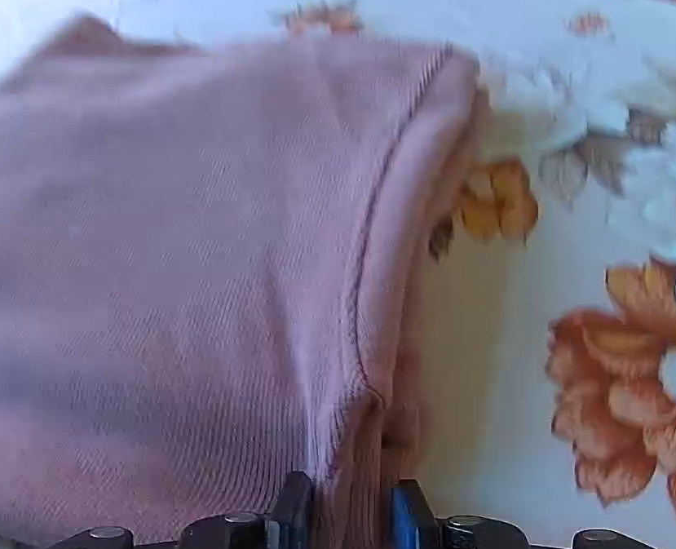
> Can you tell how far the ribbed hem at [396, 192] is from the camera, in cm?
18.5 cm
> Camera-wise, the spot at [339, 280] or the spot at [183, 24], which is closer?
The spot at [339, 280]
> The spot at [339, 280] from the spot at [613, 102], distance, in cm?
19.2 cm
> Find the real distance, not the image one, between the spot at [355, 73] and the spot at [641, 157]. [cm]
12.7 cm
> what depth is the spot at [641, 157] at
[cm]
23.8 cm
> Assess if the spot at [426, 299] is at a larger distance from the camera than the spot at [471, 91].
Nope
